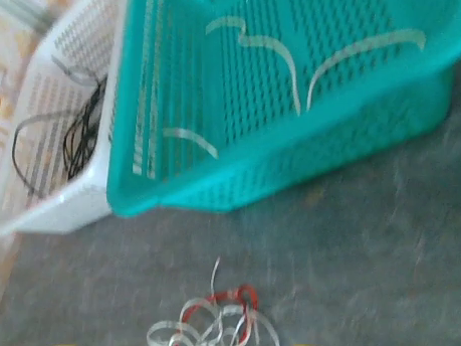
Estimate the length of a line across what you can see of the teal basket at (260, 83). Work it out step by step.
Physical span ≈ 25.4 cm
Edges: (118, 97), (449, 97)
Span in pixels = 449 − 118 = 331 px
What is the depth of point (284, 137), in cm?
20.8
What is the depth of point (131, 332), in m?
0.402
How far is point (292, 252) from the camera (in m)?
0.302
